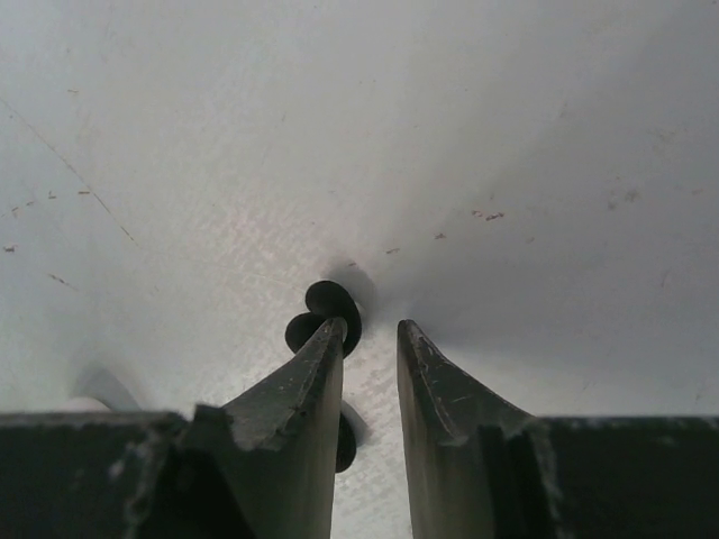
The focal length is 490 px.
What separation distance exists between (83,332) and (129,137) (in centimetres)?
9.7

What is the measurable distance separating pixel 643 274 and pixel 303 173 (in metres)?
0.098

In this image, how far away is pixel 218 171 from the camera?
162mm

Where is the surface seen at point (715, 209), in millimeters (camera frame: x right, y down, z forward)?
(83, -14, 109)

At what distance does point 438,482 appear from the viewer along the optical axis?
0.231 feet

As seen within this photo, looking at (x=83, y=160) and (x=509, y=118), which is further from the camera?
(x=83, y=160)

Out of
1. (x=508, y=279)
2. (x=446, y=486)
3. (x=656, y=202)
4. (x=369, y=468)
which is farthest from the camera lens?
(x=369, y=468)

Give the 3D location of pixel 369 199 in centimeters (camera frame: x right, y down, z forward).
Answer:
(0.3, -2.1, 14.3)

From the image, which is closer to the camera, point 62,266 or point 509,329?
point 509,329

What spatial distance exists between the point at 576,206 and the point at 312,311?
0.274 ft

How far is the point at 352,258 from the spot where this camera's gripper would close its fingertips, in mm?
22

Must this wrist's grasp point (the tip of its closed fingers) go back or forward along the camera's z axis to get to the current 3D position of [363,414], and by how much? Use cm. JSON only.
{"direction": "forward", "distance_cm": 1.9}

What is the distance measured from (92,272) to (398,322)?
0.453ft

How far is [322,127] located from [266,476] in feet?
0.356

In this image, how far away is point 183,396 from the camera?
0.204 metres

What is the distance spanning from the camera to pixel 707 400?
0.122 meters

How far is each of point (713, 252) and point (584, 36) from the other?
0.059 metres

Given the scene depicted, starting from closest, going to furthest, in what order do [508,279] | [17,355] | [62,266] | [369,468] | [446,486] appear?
[446,486] → [508,279] → [369,468] → [62,266] → [17,355]

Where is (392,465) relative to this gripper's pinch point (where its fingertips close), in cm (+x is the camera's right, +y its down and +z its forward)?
(0.9, 5.1, 2.1)

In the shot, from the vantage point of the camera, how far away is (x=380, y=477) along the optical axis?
0.571ft

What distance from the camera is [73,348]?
22.4 cm

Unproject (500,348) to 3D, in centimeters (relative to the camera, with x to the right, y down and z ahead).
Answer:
(4.1, 2.3, 14.1)

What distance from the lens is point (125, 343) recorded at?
8.20 inches

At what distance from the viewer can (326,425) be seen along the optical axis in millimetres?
116

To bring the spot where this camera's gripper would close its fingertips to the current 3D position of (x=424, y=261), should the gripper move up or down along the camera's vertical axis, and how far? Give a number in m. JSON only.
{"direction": "up", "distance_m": 0.021}

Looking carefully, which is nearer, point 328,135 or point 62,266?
point 328,135

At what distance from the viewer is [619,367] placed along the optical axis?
129 millimetres
